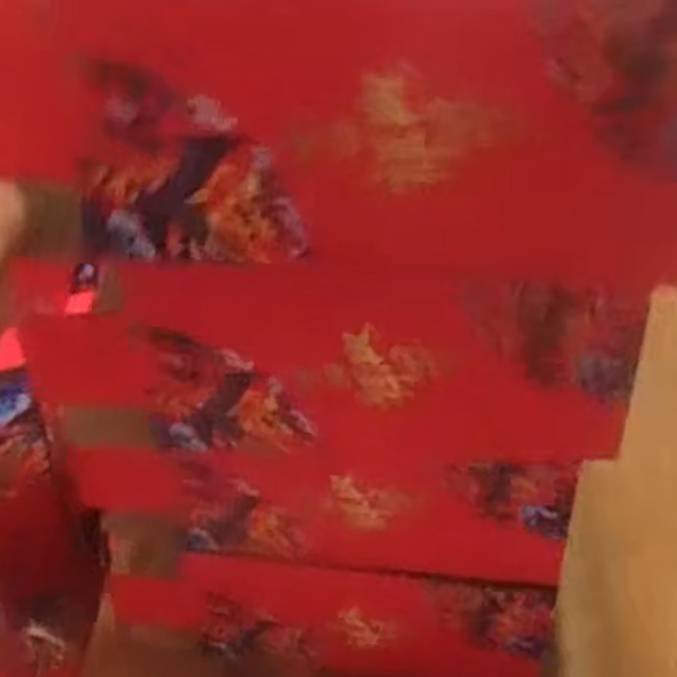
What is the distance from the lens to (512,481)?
0.633 meters

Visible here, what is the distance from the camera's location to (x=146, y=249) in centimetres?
44.2

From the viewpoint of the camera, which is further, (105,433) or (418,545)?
(105,433)

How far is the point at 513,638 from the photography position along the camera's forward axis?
2.450 ft

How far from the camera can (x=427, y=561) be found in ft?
2.250

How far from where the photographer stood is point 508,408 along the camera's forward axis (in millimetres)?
577

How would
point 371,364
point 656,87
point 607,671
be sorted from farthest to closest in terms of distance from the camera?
1. point 607,671
2. point 371,364
3. point 656,87

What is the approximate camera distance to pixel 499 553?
66.9cm

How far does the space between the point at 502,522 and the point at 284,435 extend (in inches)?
6.33

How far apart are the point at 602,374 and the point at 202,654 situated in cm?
42.6

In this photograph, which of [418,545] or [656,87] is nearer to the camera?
[656,87]

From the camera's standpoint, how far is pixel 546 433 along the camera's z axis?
0.588 m

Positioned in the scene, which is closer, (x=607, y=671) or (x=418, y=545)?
(x=418, y=545)

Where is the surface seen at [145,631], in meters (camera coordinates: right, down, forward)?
(-0.149, 0.226, 0.803)

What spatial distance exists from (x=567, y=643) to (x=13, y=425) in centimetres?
46.1

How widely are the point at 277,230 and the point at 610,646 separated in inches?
21.50

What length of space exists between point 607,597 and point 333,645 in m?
0.237

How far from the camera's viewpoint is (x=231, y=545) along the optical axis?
693 millimetres

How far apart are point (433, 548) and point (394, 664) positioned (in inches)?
5.75

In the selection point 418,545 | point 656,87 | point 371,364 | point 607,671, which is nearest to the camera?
point 656,87

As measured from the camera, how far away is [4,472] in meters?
0.798

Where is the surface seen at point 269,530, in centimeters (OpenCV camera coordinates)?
(-4.5, 12.4, 68.2)

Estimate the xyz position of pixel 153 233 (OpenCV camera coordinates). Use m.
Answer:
(-0.076, -0.043, 0.434)
